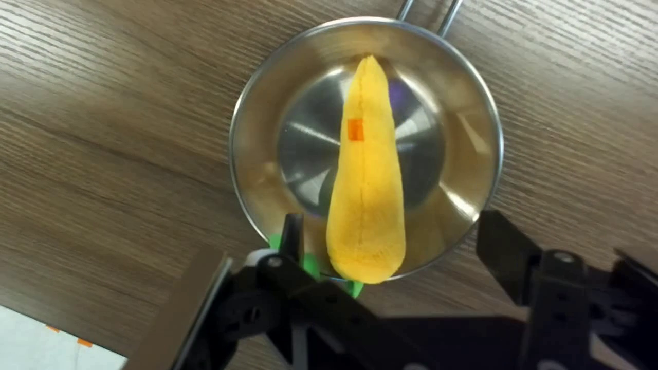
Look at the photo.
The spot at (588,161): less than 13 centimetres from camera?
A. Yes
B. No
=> B. No
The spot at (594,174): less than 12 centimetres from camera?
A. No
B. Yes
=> A. No
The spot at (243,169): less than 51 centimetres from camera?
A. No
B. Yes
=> B. Yes
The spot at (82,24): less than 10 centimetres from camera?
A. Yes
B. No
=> B. No
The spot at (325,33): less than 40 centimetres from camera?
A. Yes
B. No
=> A. Yes
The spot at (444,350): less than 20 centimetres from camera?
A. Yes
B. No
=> A. Yes
